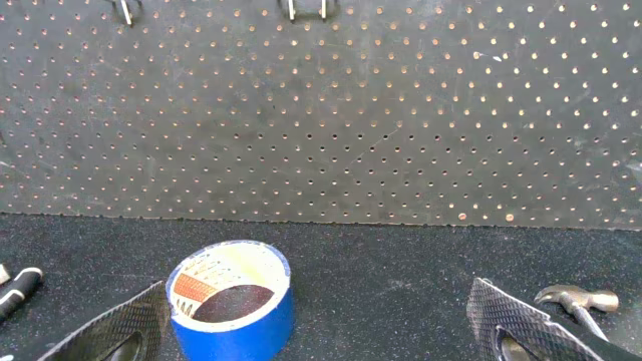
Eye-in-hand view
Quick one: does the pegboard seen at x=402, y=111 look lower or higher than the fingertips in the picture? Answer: Higher.
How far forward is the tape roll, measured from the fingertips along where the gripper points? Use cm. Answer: Roughly 13.1 cm.
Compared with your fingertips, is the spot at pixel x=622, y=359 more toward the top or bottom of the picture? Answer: Bottom.
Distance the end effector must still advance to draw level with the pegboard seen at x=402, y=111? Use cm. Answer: Roughly 24.5 cm.
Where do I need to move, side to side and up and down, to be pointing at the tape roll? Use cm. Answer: 8.0 cm left and 15.3 cm down.
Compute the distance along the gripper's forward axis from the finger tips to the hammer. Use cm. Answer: Roughly 12.1 cm.
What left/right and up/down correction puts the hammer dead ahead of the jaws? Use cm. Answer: 20.6 cm right and 13.4 cm down.
